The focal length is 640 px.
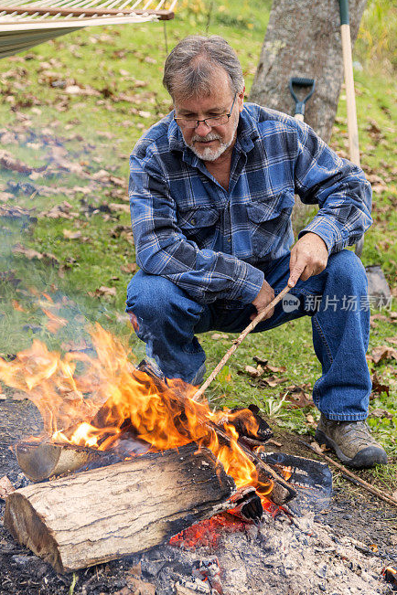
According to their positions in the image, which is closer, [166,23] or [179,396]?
[179,396]

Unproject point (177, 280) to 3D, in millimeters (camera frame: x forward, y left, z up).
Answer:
(2755, 93, 75)

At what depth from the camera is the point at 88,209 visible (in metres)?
5.08

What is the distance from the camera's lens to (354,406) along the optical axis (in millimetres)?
2927

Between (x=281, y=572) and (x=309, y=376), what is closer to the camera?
(x=281, y=572)

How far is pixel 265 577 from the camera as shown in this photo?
2.12m

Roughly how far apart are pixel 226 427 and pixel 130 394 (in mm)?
397

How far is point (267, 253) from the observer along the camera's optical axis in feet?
9.92

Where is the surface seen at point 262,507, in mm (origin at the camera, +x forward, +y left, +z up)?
(2270, -226, -747)

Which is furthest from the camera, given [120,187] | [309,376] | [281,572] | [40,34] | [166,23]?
[166,23]

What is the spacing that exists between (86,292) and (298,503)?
7.16 ft

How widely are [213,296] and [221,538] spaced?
1030 mm

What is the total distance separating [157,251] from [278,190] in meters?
0.65

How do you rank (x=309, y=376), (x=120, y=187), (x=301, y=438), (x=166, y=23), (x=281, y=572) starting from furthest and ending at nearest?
(x=166, y=23) → (x=120, y=187) → (x=309, y=376) → (x=301, y=438) → (x=281, y=572)

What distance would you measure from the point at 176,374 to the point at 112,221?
92.7 inches

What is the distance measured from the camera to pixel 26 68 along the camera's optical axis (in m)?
7.13

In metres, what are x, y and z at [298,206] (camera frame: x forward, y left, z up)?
(4.89, -0.76, 0.70)

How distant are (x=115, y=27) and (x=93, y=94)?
2513 millimetres

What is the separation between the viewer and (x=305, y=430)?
10.7 feet

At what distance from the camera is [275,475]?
2.42m

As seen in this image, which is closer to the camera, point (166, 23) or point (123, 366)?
point (123, 366)

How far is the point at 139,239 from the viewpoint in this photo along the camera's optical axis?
110 inches

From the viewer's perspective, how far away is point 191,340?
116 inches
